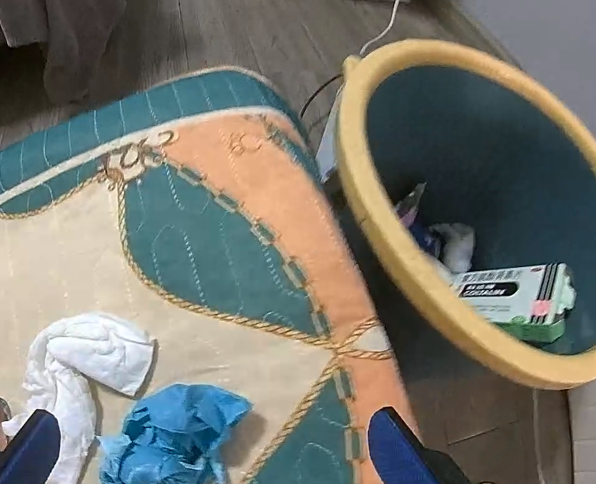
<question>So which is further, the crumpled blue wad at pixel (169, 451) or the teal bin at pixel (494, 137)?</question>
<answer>the teal bin</answer>
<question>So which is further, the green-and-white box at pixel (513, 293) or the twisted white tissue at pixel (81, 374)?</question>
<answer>the green-and-white box</answer>
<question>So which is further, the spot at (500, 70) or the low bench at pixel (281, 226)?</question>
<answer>the spot at (500, 70)</answer>
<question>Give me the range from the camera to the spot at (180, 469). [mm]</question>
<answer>131 mm</answer>
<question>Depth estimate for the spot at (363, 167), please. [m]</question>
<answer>0.194 m</answer>
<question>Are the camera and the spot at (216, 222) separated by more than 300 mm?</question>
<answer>no</answer>
